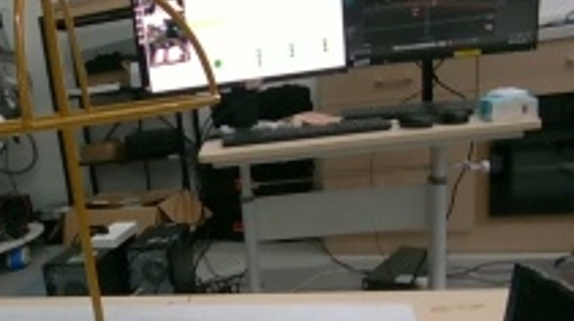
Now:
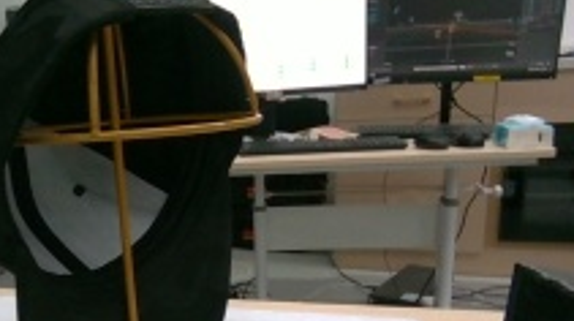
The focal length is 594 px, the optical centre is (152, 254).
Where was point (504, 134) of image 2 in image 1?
[488, 109]
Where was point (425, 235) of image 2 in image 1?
[415, 215]
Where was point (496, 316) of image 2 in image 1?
[493, 298]
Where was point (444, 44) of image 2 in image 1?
[422, 22]
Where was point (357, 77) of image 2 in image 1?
[337, 60]
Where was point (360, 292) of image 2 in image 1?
[354, 277]
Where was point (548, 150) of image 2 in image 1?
[533, 122]
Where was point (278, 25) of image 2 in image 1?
[254, 13]
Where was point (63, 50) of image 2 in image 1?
moved
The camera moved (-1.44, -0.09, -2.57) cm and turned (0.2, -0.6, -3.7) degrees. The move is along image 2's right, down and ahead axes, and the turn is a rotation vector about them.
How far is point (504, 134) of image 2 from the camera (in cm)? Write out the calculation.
In image 1: (488, 109)
Lens distortion: small
Without the rotation = (488, 109) rotated by (-0.2, 0.6, 3.7) degrees = (505, 133)
Disparity in x = 505 - 504 = 1 px, too small to triangulate
Depth ~ 140.5 cm
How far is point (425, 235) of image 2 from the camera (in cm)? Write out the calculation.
In image 1: (415, 215)
Lens distortion: small
Without the rotation = (415, 215) rotated by (-0.2, 0.6, 3.7) degrees = (424, 234)
Disparity in x = 424 - 425 = -1 px, too small to triangulate
Depth ~ 187.1 cm
